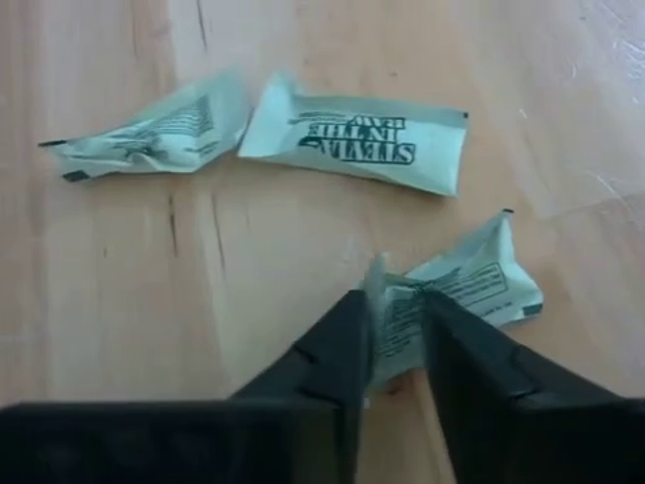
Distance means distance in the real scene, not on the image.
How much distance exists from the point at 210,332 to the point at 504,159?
0.093 m

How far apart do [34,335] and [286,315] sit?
0.221ft

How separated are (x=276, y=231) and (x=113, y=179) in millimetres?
53

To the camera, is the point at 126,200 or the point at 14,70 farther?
the point at 14,70

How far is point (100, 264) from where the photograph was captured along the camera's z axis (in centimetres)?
12.6

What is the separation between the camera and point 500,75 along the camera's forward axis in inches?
5.08

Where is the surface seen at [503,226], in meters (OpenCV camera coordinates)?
(0.046, -0.004, 0.107)

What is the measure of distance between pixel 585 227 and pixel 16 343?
15.3 centimetres

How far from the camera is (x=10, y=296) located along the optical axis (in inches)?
4.97

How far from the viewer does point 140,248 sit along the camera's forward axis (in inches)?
4.94

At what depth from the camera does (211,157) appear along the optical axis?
0.409 ft

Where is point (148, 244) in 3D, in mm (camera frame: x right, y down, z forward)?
(-48, 1, 126)

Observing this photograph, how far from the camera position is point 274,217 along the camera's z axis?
12.3 cm

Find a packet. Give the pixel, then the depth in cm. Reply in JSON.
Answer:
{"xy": [487, 281], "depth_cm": 10.0}

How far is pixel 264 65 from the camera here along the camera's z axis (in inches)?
5.56

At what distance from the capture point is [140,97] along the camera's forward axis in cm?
14.3

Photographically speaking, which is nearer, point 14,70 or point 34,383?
point 34,383

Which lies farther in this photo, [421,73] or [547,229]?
[421,73]
